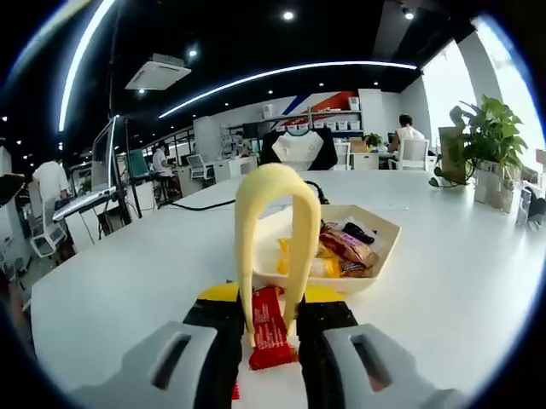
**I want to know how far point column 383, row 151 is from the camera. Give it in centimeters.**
About 227.4 centimeters

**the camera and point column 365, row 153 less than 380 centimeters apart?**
Yes

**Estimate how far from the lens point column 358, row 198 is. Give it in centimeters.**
About 42.1 centimeters

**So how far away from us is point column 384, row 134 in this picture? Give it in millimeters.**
About 3715 millimeters

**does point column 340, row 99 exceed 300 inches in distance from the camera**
No

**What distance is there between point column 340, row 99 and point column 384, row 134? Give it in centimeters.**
About 153.9 centimeters

